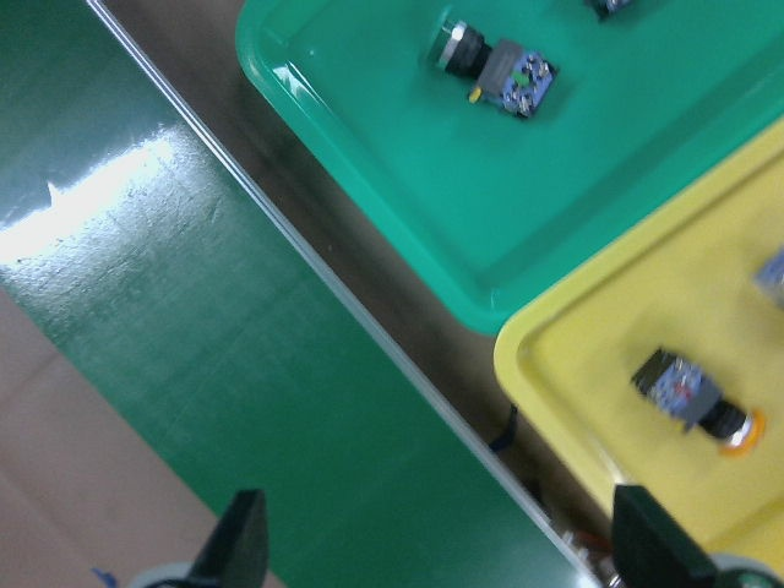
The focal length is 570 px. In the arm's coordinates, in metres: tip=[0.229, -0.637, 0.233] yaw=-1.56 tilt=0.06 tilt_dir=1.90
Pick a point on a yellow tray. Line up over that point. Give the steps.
Yellow tray: at (674, 287)
Where the gripper would land: (431, 341)
Error right in the image: about 0.160 m
Error up in the image: about 0.035 m
Image right, in the arm's axes = (cos(yaw), sin(yaw)) = (cos(-1.56), sin(-1.56)) = (0.011, -1.000)
Image up, in the arm's axes = (-sin(yaw), cos(yaw)) = (1.000, 0.011)
Move = error right * image right + error up * image up = 0.160 * (0.011, -1.000) + 0.035 * (1.000, 0.011) = (0.037, -0.160) m
New position = tip + move = (0.229, -0.637) + (0.037, -0.160) = (0.266, -0.797) m
Length of the move = sqrt(0.037^2 + (-0.160)^2) = 0.164 m
Already lined up (within 0.02 m)? 0.164 >= 0.02, so no
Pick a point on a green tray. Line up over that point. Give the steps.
Green tray: at (491, 201)
Where the gripper would land: (431, 341)
Error right in the image: about 0.041 m
Error up in the image: about 0.094 m
Image right, in the arm's axes = (cos(yaw), sin(yaw)) = (cos(-1.56), sin(-1.56)) = (0.011, -1.000)
Image up, in the arm's axes = (-sin(yaw), cos(yaw)) = (1.000, 0.011)
Move = error right * image right + error up * image up = 0.041 * (0.011, -1.000) + 0.094 * (1.000, 0.011) = (0.094, -0.040) m
New position = tip + move = (0.229, -0.637) + (0.094, -0.040) = (0.323, -0.677) m
Length of the move = sqrt(0.094^2 + (-0.040)^2) = 0.102 m
Already lined up (within 0.02 m)? 0.102 >= 0.02, so no
